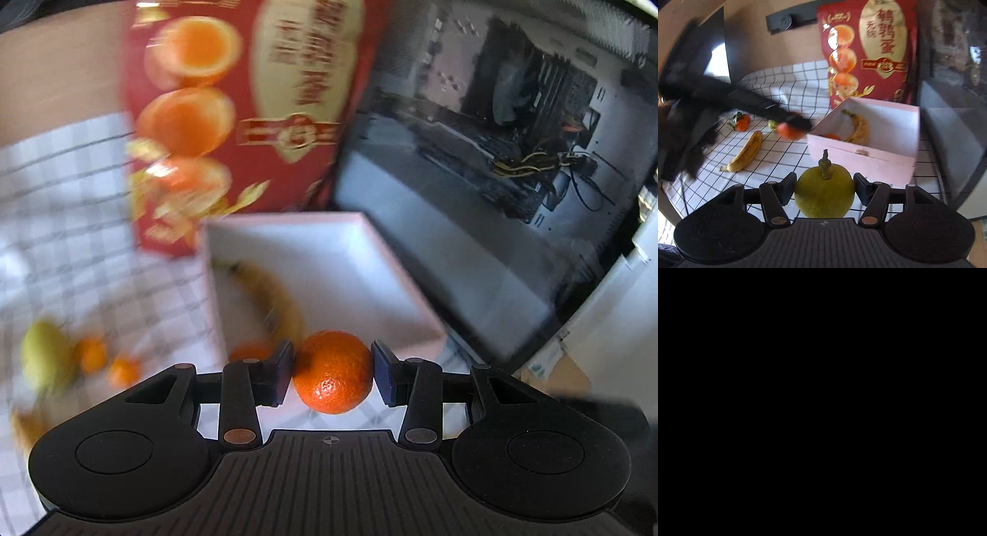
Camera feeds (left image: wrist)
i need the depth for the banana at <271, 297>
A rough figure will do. 29 centimetres.
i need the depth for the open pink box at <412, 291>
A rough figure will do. 31 centimetres.
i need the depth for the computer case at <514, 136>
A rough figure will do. 28 centimetres.
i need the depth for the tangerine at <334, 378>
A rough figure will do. 13 centimetres.
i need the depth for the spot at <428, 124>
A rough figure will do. 35 centimetres.
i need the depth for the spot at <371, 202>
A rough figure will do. 40 centimetres.
